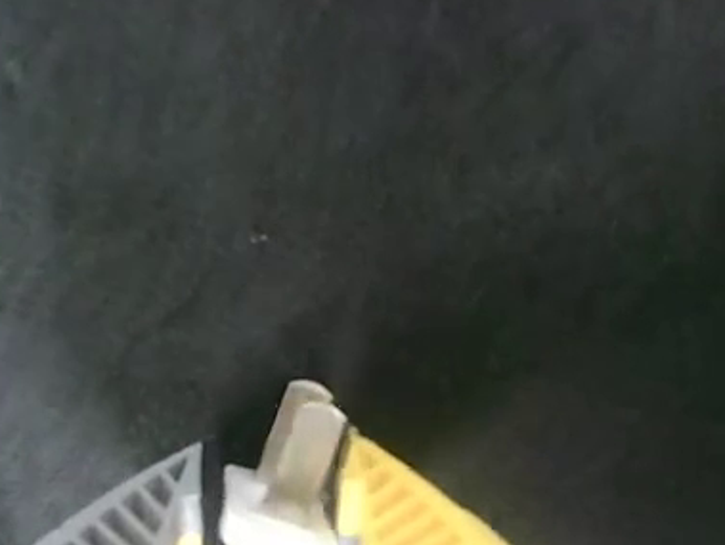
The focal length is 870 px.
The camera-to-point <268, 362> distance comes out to one hundred eighteen millimetres.
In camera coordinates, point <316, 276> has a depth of one hundred fourteen millimetres.
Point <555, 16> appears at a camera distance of one hundred seven millimetres.
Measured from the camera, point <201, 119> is one hundred seven millimetres away.
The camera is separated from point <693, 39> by one hundred nine millimetres.
